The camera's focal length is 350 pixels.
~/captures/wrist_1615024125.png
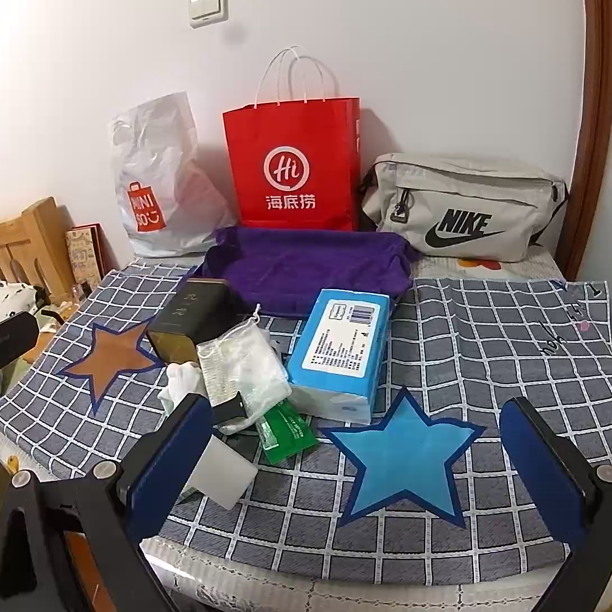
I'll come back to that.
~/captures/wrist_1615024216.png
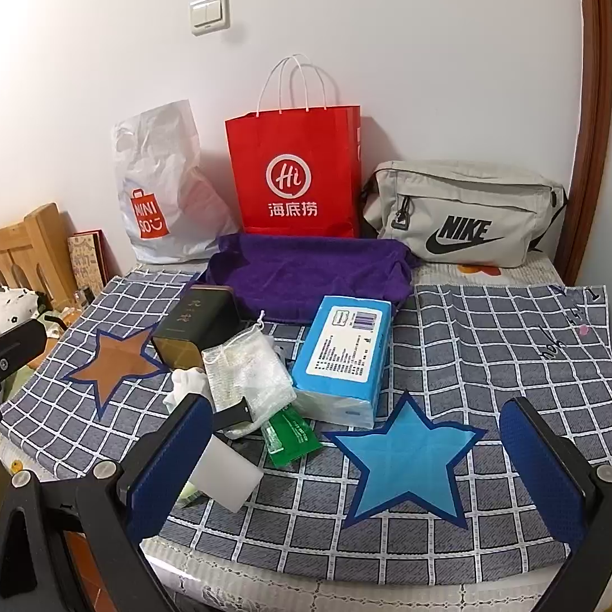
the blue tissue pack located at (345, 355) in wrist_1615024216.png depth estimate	14.3 inches
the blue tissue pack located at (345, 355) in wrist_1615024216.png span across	3.6 inches
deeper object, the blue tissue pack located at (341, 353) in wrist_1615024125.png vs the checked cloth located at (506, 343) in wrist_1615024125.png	the checked cloth
